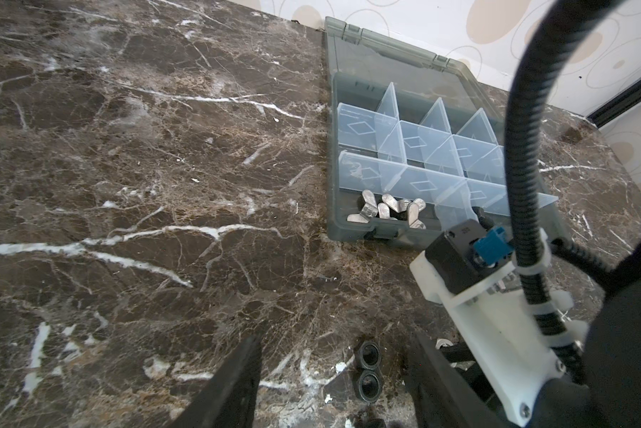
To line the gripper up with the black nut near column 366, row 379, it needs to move 0.027 m right.
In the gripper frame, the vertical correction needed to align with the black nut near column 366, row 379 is 0.120 m down.
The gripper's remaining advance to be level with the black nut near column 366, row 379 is 0.059 m.
